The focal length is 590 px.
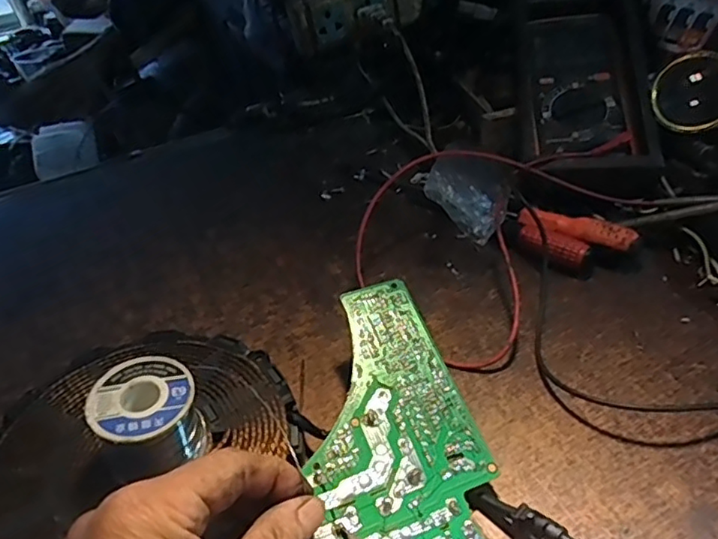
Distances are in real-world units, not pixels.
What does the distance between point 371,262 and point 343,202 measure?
0.091 meters

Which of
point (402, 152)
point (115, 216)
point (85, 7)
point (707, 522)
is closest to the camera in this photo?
point (707, 522)

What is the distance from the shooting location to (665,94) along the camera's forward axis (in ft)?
1.957

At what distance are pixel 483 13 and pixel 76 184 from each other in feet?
1.532

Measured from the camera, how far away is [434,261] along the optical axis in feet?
1.552

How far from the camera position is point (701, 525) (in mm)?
303

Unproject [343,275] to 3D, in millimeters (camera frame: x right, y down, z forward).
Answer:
(-12, 4, 468)

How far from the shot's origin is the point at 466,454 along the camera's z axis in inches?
12.58

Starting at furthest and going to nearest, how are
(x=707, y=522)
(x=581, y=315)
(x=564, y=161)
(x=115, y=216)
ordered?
(x=115, y=216) > (x=564, y=161) > (x=581, y=315) > (x=707, y=522)

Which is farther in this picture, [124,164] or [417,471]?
[124,164]

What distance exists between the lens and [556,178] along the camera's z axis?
1.563 feet

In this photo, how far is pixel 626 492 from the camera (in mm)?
319

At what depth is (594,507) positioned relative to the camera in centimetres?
31.4

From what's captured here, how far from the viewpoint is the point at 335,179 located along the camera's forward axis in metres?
0.572

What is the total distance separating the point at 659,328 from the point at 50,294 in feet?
1.495

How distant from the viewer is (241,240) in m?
0.513

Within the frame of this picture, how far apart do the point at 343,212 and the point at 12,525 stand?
0.332 m

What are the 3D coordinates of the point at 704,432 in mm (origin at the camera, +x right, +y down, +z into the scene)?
(205, 96, 342)

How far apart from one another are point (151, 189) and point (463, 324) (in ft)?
1.102

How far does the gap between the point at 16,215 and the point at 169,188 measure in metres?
0.146

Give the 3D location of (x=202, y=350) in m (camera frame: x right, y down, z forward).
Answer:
(-0.103, 0.054, 0.394)
